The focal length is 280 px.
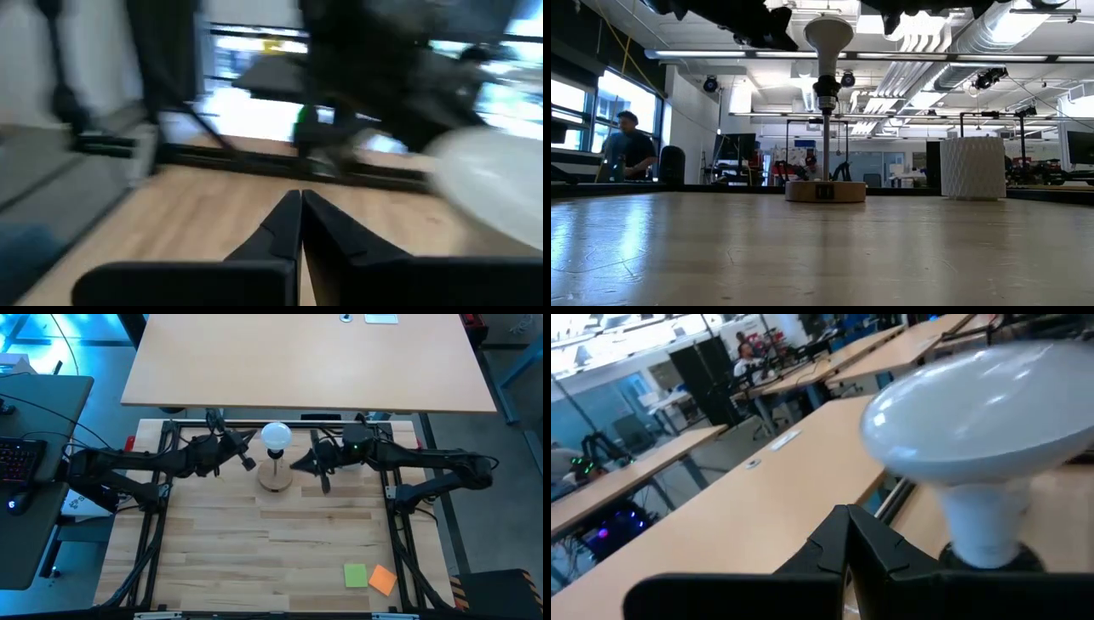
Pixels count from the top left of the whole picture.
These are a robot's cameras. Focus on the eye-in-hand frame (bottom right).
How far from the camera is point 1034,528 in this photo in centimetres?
39.3

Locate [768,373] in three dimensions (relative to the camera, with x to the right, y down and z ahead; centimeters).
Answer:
(-69.7, -119.1, 343.8)

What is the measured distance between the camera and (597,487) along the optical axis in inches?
79.16

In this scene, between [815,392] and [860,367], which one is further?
[815,392]

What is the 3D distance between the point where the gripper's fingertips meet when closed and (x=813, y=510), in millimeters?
564

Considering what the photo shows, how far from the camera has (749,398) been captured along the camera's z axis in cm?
317.1

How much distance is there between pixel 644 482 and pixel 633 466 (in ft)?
1.88

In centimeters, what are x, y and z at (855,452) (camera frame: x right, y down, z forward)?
(9.7, -5.3, 86.0)

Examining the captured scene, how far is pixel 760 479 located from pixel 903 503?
56.0cm

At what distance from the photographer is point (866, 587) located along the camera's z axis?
0.248 ft

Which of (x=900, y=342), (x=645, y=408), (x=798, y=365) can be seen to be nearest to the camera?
(x=900, y=342)

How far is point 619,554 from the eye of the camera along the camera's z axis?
2.839ft

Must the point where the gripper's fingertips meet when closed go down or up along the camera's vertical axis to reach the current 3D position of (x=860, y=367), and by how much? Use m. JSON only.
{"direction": "up", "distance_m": 0.796}

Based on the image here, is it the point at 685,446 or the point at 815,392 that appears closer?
the point at 685,446

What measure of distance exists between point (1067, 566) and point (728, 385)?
3.83 metres

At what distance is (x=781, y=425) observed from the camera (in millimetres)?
3745

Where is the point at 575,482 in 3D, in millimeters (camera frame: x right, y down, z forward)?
(-2209, 122, 2417)

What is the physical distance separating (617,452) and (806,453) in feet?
8.00

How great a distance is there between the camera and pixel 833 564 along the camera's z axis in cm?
6.1

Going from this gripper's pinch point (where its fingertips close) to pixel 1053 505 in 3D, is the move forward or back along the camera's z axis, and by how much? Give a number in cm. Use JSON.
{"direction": "forward", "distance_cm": 30.6}

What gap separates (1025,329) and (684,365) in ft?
13.05

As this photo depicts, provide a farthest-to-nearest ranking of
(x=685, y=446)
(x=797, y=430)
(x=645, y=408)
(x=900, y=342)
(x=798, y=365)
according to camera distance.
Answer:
(x=645, y=408), (x=798, y=365), (x=900, y=342), (x=685, y=446), (x=797, y=430)

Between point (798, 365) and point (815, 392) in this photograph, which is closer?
point (815, 392)

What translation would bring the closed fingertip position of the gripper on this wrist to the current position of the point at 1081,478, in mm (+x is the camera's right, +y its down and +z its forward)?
(403, -4, 327)

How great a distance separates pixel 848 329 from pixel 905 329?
2.908 feet

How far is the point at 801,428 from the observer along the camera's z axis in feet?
4.26

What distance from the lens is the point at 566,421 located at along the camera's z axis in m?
3.11
